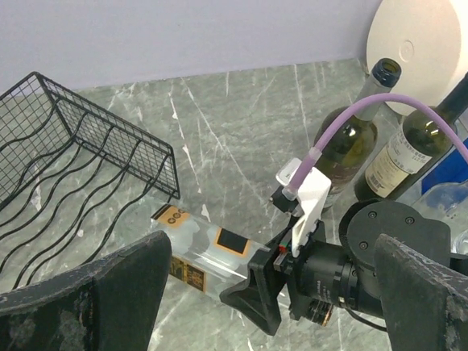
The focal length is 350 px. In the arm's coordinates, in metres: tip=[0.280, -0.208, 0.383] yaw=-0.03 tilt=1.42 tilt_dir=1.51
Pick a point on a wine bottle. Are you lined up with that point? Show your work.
Wine bottle: at (349, 148)
Where the gripper would land if it went straight down: (216, 345)
Gap right in the picture ≈ 0.128 m
Gap up in the picture ≈ 0.209 m
Picture right, in the arm's axes = (cos(yaw), sin(yaw)) = (cos(-0.03), sin(-0.03)) = (1.000, -0.030)
Picture up, in the arm's axes = (-sin(yaw), cos(yaw)) = (0.030, 1.000)
Move = gap right × picture right + gap up × picture up = 0.128 × (1.000, -0.030) + 0.209 × (0.030, 1.000) = (0.134, 0.205) m
Goal = tip + move = (0.280, -0.208) + (0.134, 0.205) = (0.414, -0.003) m
Length of the move = √(0.134² + 0.205²) = 0.245 m
Lined up (within 0.02 m)? 0.245 ≥ 0.02, so no
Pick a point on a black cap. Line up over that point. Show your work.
Black cap: at (385, 72)
Where the gripper would land if it went straight down: (216, 345)
Gap right in the picture ≈ 0.123 m
Gap up in the picture ≈ 0.224 m
Picture right, in the arm's axes = (cos(yaw), sin(yaw)) = (cos(-0.03), sin(-0.03)) = (1.000, -0.030)
Picture up, in the arm's axes = (-sin(yaw), cos(yaw)) = (0.030, 1.000)
Move = gap right × picture right + gap up × picture up = 0.123 × (1.000, -0.030) + 0.224 × (0.030, 1.000) = (0.130, 0.220) m
Goal = tip + move = (0.280, -0.208) + (0.130, 0.220) = (0.410, 0.012) m
Length of the move = √(0.130² + 0.220²) = 0.256 m
Lined up already (within 0.02 m)? 0.256 ≥ 0.02, so no
